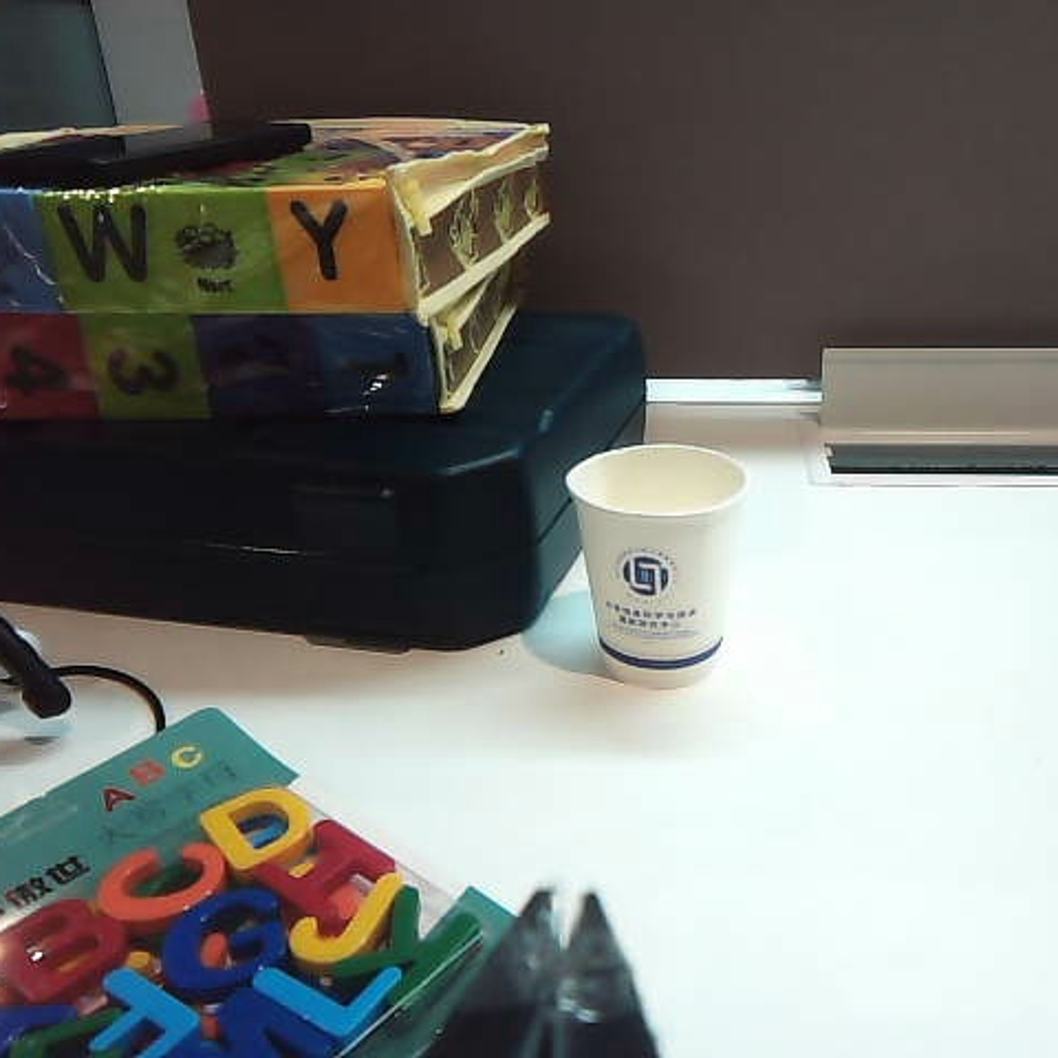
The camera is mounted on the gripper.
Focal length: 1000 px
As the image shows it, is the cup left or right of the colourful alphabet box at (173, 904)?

Right.

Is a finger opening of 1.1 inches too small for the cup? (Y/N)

Y.

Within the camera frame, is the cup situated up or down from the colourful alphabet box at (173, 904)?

Up.

